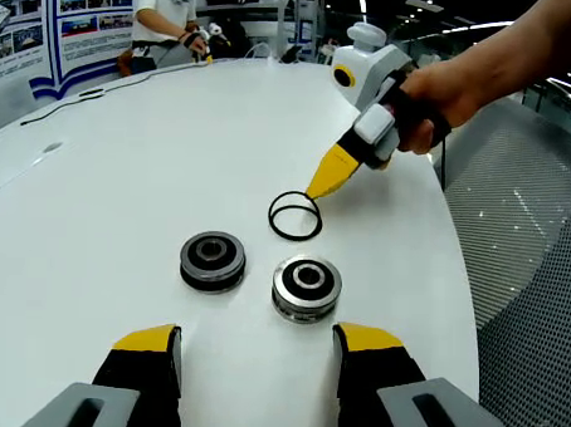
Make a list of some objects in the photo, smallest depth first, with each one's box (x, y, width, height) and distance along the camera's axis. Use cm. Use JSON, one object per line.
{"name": "round metal bearing", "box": [272, 255, 70, 68], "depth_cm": 14.1}
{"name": "round metal bearing", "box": [180, 231, 65, 62], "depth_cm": 15.8}
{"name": "black rubber ring", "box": [180, 262, 65, 31], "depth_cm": 16.1}
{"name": "white storage bin", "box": [241, 21, 55, 22], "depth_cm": 238.5}

